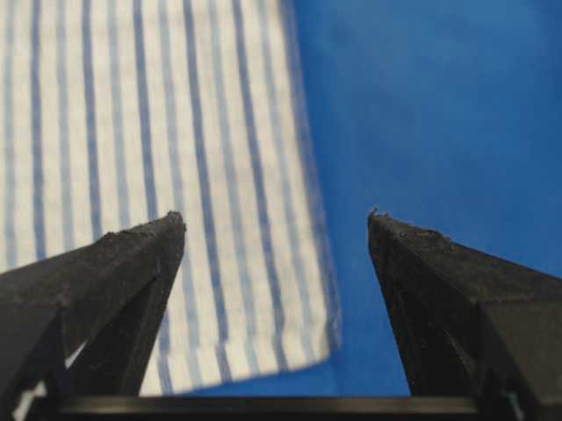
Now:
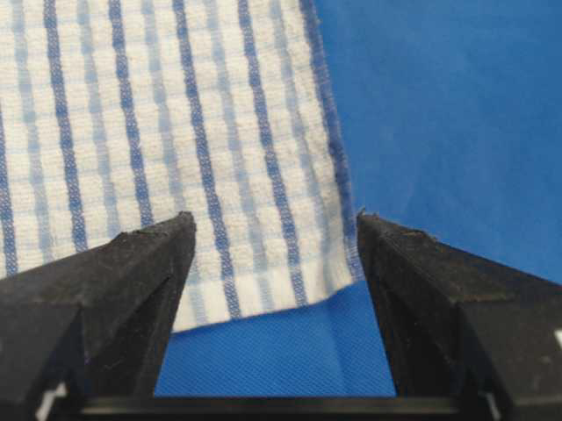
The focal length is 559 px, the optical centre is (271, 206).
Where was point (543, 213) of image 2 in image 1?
hidden
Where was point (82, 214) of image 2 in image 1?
hidden
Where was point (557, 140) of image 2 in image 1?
[535, 226]
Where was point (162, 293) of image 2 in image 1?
on the gripper
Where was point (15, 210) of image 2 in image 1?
hidden
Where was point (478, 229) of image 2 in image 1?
hidden
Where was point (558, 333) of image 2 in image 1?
moved
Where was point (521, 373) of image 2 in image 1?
on the gripper
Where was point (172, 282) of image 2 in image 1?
on the gripper
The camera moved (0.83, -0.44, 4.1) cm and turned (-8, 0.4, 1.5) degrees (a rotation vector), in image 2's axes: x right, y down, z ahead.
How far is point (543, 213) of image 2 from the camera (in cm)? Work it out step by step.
In image 1: hidden, so can't triangulate
Estimated depth ≈ 22.9 cm
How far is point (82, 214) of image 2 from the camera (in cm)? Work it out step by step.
In image 1: hidden, so can't triangulate
Estimated depth ≈ 21.4 cm
